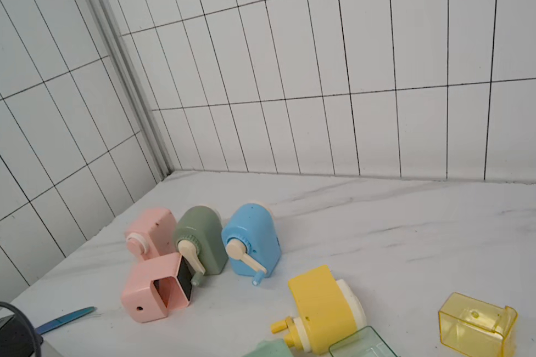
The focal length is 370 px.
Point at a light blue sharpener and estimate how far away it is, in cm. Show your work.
Pixel: (251, 237)
Edge pixels: (240, 207), (263, 277)
Apparent size = √((263 − 240)² + (277 − 207)²) = 74 px
Physical size ≈ 9.5 cm
Distance = focal length × physical size / apparent size = 370 × 9.5 / 74 = 47.5 cm
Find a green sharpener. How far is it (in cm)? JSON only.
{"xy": [196, 237], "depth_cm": 51.0}
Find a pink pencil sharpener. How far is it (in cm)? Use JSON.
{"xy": [155, 294], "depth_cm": 47.6}
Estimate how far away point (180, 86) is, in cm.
79.6
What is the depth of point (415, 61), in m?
0.553
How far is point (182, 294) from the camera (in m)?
0.500
